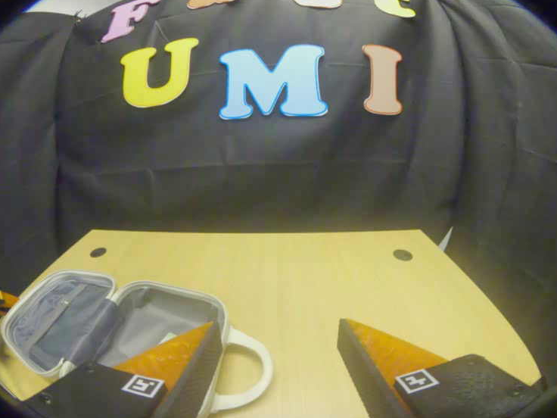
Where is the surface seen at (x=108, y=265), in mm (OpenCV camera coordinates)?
(-461, 166, 521)

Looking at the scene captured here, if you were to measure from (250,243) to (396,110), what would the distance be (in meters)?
0.690

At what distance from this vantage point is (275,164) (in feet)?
2.598

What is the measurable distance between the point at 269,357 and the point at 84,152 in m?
1.116

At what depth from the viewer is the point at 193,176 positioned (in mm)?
811

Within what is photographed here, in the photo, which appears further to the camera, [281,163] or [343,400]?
[281,163]

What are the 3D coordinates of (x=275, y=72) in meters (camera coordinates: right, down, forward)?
(-0.011, -0.522, 0.694)

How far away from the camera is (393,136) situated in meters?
0.729

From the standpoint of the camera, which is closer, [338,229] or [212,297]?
[212,297]

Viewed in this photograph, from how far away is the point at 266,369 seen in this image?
250mm

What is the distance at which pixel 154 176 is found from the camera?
0.813 m

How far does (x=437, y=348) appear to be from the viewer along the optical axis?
28.0cm

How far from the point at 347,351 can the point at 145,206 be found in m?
0.930

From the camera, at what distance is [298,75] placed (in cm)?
69.3

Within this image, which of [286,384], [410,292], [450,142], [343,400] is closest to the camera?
[343,400]

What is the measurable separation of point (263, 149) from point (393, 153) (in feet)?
1.450

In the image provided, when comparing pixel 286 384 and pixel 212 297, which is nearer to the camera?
pixel 286 384

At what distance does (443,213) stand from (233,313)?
84.3 centimetres

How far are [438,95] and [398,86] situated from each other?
0.533 feet

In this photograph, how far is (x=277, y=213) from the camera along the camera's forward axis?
847 mm

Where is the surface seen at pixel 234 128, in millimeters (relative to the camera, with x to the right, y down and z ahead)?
(-144, -306, 760)

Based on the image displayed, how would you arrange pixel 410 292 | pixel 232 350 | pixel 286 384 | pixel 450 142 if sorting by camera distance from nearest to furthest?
pixel 286 384 < pixel 232 350 < pixel 410 292 < pixel 450 142

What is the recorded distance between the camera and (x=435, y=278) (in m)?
0.470
